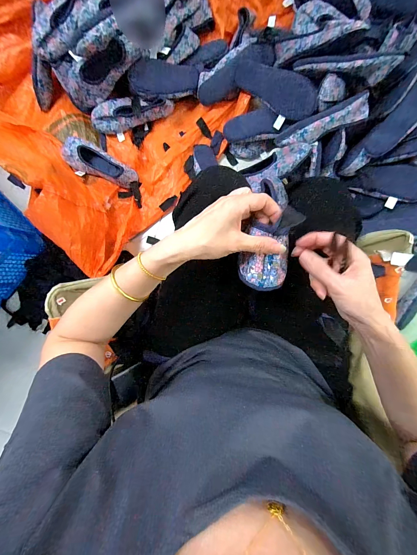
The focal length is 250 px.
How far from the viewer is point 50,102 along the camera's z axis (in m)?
0.797

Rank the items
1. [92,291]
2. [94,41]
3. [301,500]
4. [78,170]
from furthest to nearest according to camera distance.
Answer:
[78,170] → [94,41] → [92,291] → [301,500]

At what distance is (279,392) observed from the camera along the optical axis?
315 millimetres

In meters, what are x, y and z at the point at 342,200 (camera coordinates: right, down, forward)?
(0.422, -0.241, 0.770)

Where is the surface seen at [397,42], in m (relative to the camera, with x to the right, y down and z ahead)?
(0.490, -0.607, 0.633)

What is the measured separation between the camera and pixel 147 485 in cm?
19.0

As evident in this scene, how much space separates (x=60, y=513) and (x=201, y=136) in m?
0.895

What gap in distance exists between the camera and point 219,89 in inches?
30.29

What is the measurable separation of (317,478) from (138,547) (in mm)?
146

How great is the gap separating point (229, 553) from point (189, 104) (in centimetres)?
99.7

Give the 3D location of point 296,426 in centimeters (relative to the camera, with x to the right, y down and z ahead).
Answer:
(9.2, 15.6, 25.5)

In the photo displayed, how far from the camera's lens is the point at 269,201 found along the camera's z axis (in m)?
0.282

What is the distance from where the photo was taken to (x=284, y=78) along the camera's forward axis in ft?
2.275

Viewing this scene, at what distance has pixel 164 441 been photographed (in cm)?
23.1

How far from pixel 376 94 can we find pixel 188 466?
955 millimetres

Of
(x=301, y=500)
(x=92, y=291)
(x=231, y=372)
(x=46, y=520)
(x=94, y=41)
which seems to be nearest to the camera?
(x=46, y=520)

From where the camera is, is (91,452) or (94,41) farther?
(94,41)

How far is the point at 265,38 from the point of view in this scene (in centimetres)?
72.7

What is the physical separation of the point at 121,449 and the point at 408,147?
35.79 inches

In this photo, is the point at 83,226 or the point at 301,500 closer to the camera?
the point at 301,500

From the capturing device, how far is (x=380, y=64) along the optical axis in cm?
61.2

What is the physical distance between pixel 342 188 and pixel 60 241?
86.1cm

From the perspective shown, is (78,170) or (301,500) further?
(78,170)
